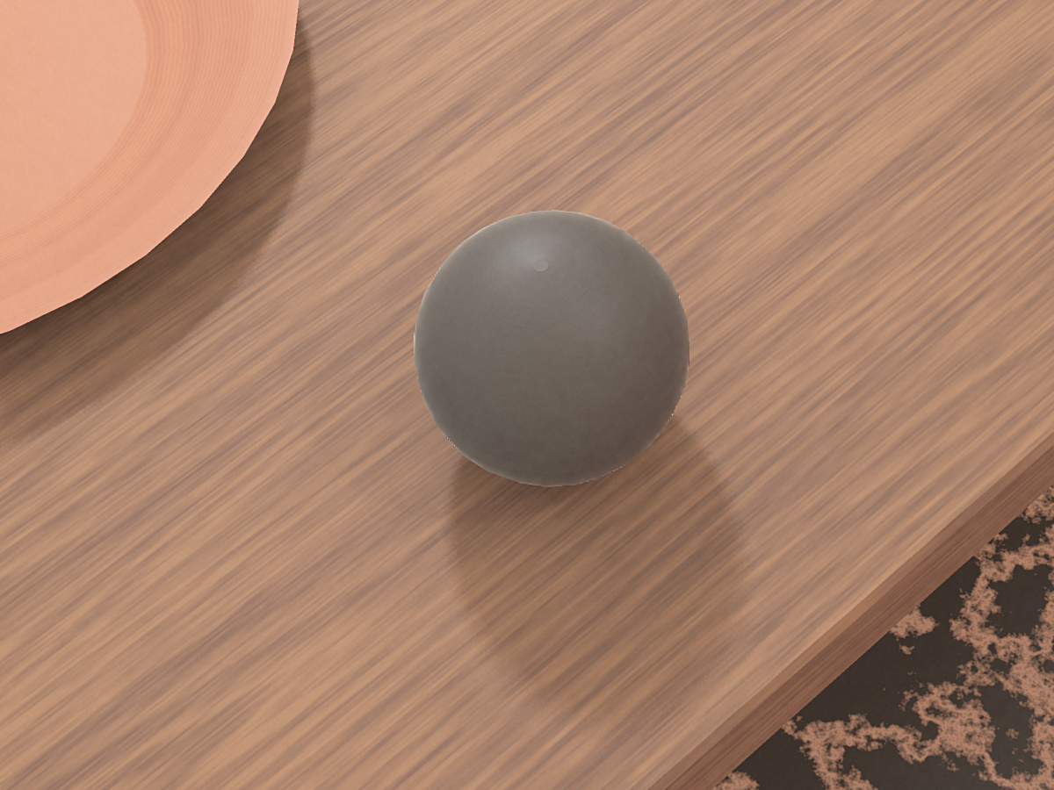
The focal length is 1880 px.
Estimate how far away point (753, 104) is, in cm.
53.5
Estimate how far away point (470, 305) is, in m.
0.428
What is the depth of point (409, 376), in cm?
49.3
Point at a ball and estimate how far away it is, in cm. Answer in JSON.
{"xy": [552, 348], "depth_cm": 42.0}
